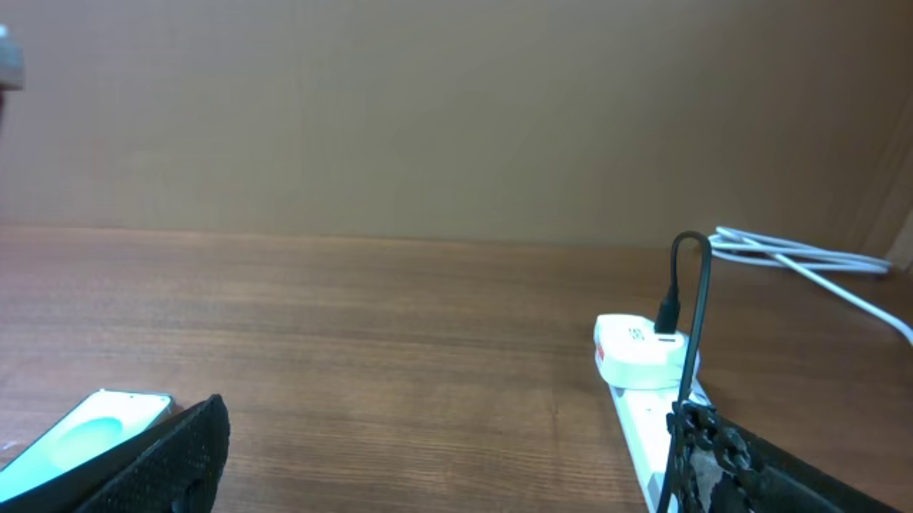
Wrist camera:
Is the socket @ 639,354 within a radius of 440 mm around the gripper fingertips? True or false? True
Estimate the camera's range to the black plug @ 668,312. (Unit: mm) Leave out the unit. 346
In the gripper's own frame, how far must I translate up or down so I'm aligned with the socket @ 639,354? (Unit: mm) 135 down
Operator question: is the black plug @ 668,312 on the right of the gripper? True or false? True
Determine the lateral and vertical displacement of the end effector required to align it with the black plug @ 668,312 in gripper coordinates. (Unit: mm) 161 right, 112 down
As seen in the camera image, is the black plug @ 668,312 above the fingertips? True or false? True
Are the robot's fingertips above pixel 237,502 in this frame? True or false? True
